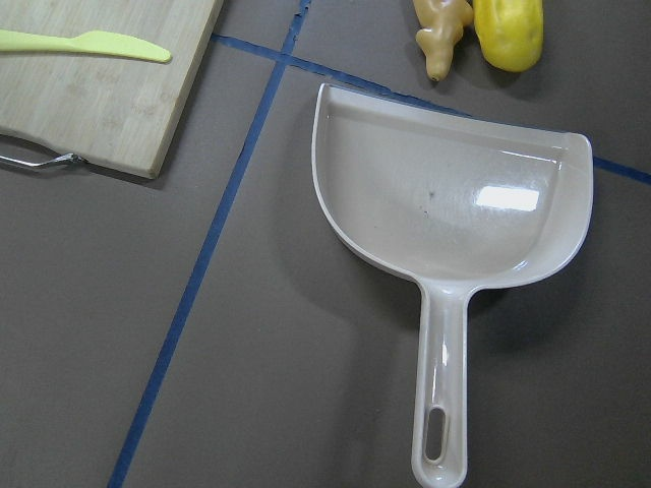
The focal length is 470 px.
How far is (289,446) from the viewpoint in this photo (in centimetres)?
35.0

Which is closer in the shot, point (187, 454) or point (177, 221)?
point (187, 454)

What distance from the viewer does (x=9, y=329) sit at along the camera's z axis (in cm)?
35.7

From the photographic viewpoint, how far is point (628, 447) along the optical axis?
365 mm

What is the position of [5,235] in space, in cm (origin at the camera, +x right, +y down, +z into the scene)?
(-25.3, -0.9, 37.2)

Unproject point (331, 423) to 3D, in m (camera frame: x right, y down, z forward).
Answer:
(0.004, 0.133, 0.356)

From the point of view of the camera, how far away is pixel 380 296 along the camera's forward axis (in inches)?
14.98

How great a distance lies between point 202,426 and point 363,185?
22.8 centimetres

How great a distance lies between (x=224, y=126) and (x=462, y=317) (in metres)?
0.250

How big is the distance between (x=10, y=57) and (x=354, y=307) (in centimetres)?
35.3

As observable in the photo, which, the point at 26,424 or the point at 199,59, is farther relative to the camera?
the point at 199,59

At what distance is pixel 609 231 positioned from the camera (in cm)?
40.6

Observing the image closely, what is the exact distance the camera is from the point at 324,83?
0.411 metres

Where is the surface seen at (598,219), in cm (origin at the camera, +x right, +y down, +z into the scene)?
(23.5, -2.4, 40.7)

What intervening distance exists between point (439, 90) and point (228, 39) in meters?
0.196

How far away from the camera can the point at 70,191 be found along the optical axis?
38.4cm

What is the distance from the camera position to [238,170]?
0.397 metres

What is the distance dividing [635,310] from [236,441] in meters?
0.338

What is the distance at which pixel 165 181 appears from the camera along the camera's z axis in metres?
0.391

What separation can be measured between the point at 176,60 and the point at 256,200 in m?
0.140

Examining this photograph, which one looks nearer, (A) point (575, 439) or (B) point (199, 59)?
(A) point (575, 439)
